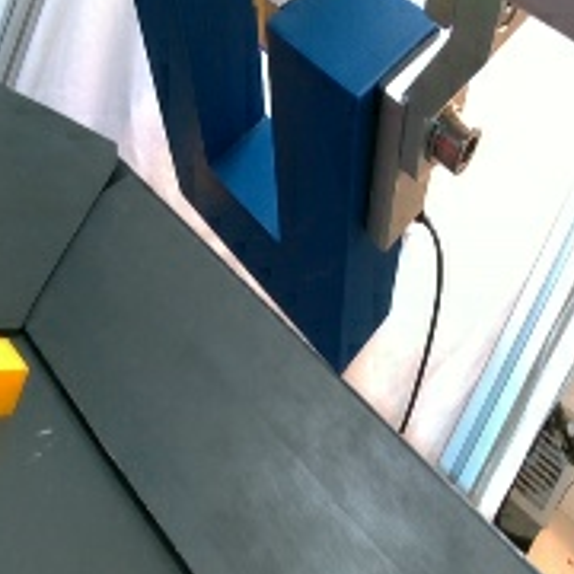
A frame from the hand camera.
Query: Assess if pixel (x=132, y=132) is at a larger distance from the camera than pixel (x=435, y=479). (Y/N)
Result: Y.
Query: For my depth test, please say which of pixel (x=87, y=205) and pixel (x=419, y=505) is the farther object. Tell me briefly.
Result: Pixel (x=87, y=205), by depth.
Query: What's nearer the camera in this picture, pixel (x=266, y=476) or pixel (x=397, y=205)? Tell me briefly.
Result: pixel (x=397, y=205)
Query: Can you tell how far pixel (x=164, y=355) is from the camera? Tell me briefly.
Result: Around 53.2cm.
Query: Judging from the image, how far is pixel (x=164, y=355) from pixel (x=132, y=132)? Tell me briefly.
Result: Roughly 33.9cm.
